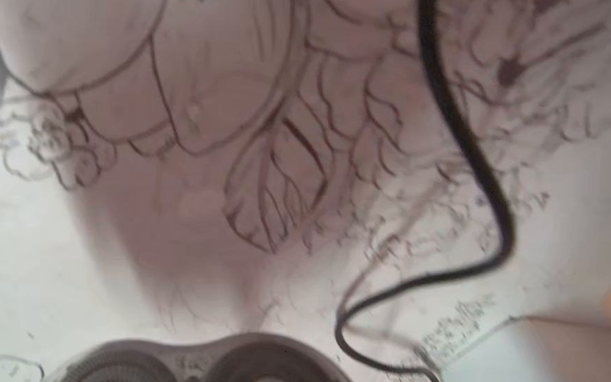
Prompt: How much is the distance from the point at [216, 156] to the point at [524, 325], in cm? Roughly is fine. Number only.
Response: 17

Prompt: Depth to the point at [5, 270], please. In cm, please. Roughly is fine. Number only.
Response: 10

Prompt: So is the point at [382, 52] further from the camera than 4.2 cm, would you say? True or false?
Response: True.

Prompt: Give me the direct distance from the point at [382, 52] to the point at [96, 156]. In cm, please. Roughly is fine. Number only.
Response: 6

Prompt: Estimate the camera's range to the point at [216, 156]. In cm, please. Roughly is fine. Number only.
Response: 10

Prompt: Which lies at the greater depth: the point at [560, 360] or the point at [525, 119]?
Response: point at [560, 360]

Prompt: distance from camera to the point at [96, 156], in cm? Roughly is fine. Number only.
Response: 9

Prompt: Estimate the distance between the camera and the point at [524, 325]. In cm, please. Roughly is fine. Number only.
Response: 22

